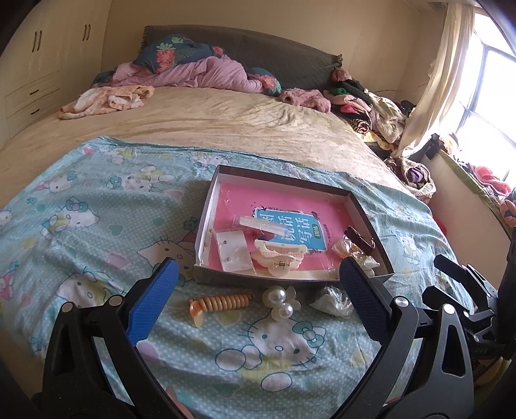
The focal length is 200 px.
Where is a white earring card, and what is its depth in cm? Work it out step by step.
Pixel: (234, 251)
Edge pixels: (218, 254), (247, 246)
Apparent size = sqrt((247 - 218)**2 + (254 - 246)**2) = 30 px
True size ~ 4.0 cm
Depth = focal length * true size / apparent size = 200 * 4.0 / 30 = 26.7 cm
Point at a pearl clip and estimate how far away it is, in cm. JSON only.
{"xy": [281, 303], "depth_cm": 20.6}
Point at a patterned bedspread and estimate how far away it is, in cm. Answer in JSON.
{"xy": [97, 226], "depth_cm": 23.4}
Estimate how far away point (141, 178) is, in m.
0.333
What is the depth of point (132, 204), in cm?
28.1
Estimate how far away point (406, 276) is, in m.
0.295
